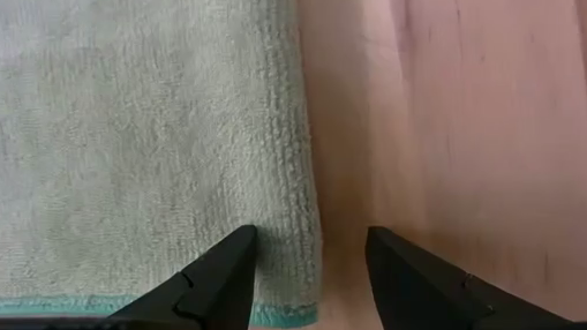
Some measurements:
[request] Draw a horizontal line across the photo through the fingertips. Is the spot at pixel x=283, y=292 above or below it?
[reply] below
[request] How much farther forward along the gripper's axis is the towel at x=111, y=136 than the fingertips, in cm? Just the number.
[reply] 2.0
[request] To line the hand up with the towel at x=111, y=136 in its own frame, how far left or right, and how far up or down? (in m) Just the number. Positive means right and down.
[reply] (-0.065, -0.028)
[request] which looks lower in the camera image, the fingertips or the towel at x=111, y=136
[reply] the fingertips
